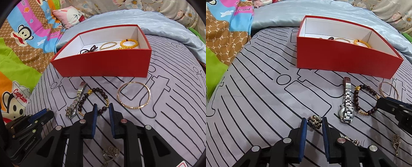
<question>Find the distance between the watch at 347,102 and the camera.</question>
<answer>Roughly 156 mm.</answer>
<question>Quick one: depth of the sparkly brooch at 314,122?</question>
<answer>Roughly 126 mm.</answer>
<question>Find the distance between the spot at pixel 267,54 and the camera.</question>
<answer>Roughly 226 mm.</answer>
<question>Is the spot at pixel 292,120 farther from the camera than the spot at pixel 353,106, or is it the other way around?</question>
<answer>The spot at pixel 353,106.</answer>
<question>I want to know how far the spot at pixel 381,80 is from the camera.</question>
<answer>Roughly 199 mm.</answer>
